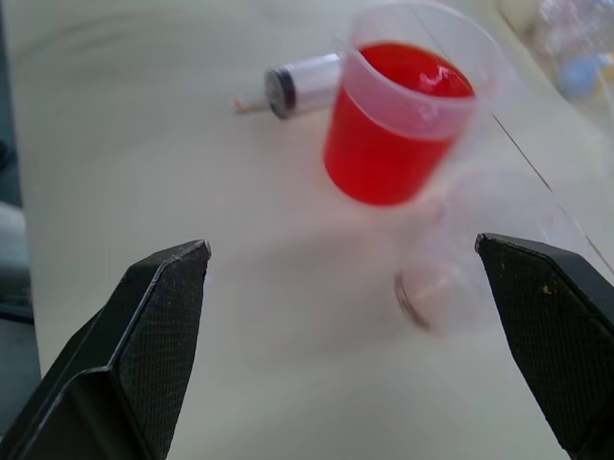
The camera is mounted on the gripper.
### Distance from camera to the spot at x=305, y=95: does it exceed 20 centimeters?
yes

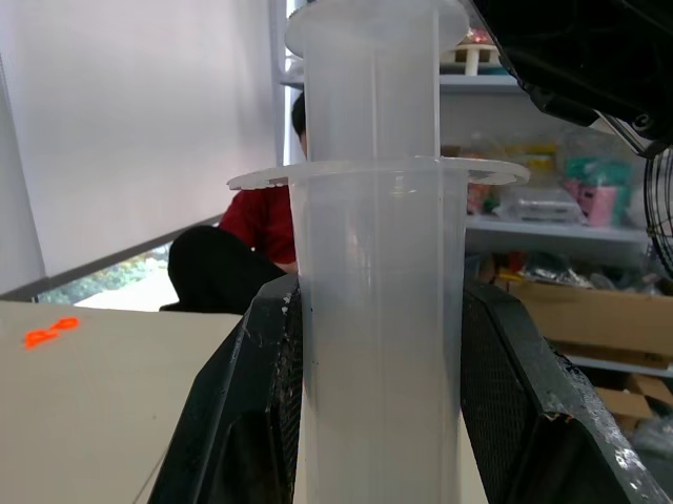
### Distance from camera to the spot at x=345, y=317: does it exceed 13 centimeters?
no

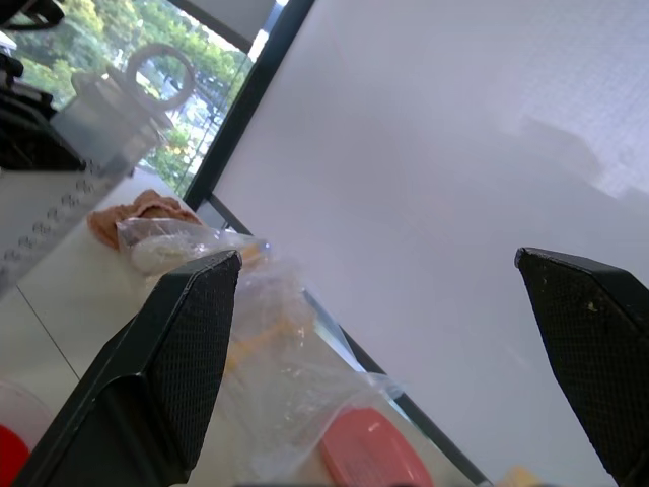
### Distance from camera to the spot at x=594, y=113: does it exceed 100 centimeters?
no

